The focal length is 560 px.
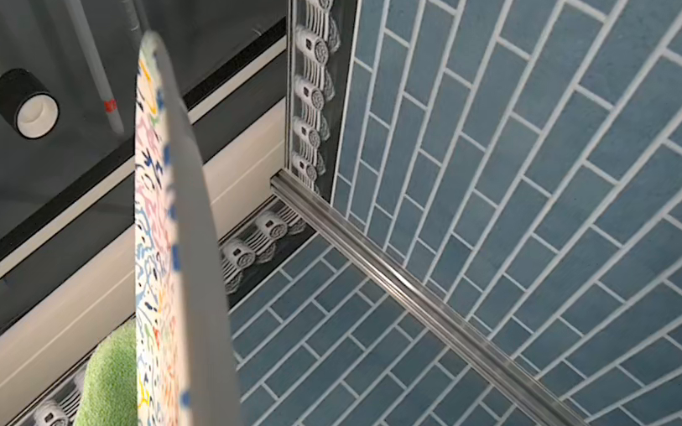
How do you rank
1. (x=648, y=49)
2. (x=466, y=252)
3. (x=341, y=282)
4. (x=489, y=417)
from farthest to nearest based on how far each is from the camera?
1. (x=341, y=282)
2. (x=489, y=417)
3. (x=466, y=252)
4. (x=648, y=49)

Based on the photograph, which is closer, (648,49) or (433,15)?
(648,49)

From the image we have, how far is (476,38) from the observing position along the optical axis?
59.8 cm

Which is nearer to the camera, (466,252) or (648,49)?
(648,49)

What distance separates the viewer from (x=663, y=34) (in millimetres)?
495

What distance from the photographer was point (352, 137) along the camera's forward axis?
0.813m

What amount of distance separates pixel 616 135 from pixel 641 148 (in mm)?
22

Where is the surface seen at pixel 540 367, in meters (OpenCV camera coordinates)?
(0.268, 0.207, 0.840)

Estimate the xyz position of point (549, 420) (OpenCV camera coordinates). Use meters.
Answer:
(0.288, 0.281, 0.852)

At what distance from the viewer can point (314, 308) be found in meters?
0.891

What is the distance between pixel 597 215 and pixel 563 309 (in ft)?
0.501

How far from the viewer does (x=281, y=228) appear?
3.112 feet

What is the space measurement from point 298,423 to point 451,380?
0.784ft

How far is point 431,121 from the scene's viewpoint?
69.8cm

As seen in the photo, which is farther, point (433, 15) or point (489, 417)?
point (489, 417)

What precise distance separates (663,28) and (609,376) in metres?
0.418

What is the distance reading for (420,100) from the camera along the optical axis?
0.689 meters

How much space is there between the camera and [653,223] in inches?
23.44

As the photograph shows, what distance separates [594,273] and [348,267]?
367 millimetres

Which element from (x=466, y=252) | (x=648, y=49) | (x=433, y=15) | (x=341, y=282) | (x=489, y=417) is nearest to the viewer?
(x=648, y=49)

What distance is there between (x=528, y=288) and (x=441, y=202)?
0.144 metres

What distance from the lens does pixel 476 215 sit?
743mm

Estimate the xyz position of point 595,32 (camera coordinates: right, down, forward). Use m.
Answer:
(0.194, -0.129, 0.527)
